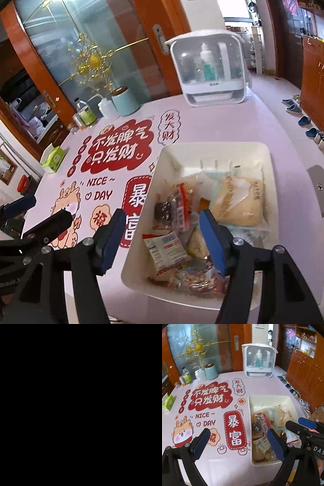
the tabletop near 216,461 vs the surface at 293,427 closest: The surface at 293,427
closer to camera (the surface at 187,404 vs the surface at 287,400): The surface at 287,400
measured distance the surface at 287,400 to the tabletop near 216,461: 48.3 centimetres
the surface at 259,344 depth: 44.2 centimetres
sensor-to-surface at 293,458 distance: 4.9 centimetres
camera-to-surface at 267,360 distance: 51.6 centimetres
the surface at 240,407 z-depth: 44.0 centimetres
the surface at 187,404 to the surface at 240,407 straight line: 39.2 centimetres
